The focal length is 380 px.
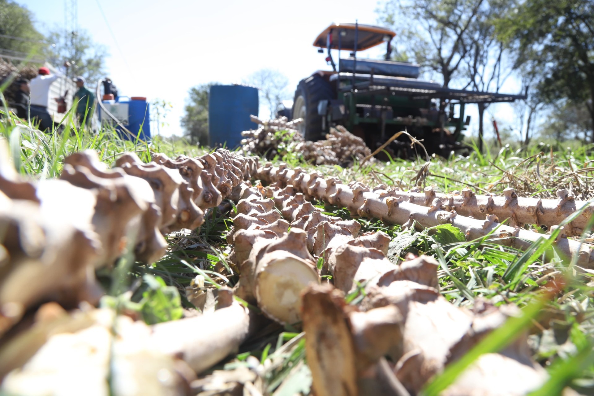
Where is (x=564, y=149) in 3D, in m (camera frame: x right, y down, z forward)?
(3.65, -0.66, 5.23)

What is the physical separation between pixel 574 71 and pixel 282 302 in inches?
879

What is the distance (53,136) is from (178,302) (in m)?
1.54

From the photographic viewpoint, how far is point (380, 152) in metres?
7.45

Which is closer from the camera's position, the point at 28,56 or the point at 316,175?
the point at 28,56

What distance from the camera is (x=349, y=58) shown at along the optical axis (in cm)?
1062

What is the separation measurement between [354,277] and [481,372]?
50cm

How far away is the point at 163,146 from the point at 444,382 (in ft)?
12.0

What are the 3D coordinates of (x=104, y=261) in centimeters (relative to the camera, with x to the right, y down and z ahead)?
(-37, 12, 73)

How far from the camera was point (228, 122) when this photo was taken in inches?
365

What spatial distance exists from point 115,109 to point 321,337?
1008cm

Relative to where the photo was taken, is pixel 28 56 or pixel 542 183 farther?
pixel 542 183

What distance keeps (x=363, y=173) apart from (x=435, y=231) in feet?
7.32

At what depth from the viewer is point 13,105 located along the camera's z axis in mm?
13148

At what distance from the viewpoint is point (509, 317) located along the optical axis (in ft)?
2.26

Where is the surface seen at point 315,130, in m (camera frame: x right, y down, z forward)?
(0.44, -1.61, 9.19)

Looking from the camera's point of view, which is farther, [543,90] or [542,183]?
[543,90]

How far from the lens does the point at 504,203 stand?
175 centimetres

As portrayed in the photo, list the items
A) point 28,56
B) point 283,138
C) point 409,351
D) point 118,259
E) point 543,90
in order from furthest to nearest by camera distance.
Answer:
point 543,90, point 283,138, point 28,56, point 118,259, point 409,351

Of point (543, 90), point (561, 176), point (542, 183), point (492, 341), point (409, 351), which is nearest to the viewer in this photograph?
point (492, 341)

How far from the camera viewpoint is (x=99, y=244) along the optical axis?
62 centimetres

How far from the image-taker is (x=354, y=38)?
1060cm

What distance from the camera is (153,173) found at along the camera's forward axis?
953mm
